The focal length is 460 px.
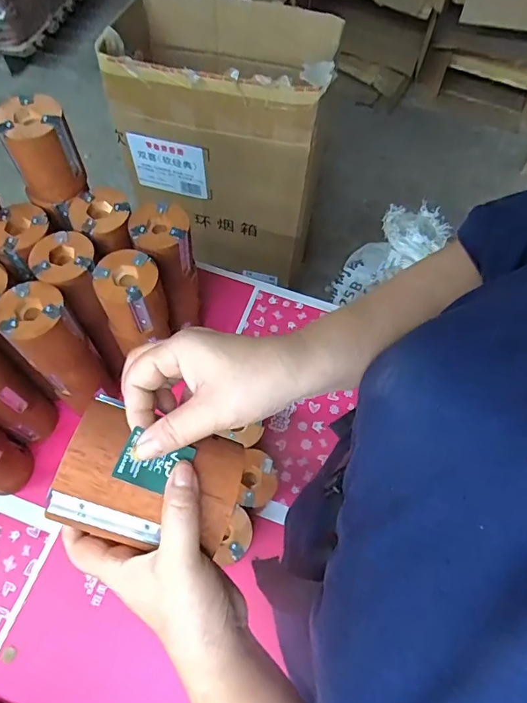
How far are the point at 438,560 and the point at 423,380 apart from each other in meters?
0.08

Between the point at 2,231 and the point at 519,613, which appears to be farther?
the point at 2,231

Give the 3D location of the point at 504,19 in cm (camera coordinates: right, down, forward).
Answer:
(80.2, -110.8, 151.6)

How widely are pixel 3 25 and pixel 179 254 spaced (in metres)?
1.71

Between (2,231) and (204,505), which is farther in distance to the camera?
(2,231)

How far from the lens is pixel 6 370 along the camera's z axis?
0.61 metres

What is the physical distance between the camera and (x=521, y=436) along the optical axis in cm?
16.8

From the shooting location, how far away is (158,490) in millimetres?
258

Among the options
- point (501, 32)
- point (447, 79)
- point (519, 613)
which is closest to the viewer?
point (519, 613)

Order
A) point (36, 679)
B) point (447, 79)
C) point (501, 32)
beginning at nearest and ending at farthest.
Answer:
1. point (36, 679)
2. point (501, 32)
3. point (447, 79)

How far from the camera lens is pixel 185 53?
1064 mm

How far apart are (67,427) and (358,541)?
659 mm

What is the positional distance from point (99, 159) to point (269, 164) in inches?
36.37

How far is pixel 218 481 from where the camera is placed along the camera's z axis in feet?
0.89

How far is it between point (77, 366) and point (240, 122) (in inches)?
23.00

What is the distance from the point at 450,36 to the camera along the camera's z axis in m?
1.60

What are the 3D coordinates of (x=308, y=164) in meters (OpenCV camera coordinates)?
(0.094, -0.397, 0.962)

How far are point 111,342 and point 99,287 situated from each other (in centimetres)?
15.0

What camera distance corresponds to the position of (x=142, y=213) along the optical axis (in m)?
1.18

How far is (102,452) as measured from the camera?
25.5 cm

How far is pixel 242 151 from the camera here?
3.126ft

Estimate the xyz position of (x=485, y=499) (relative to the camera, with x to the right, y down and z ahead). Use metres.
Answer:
(0.079, 0.052, 0.168)
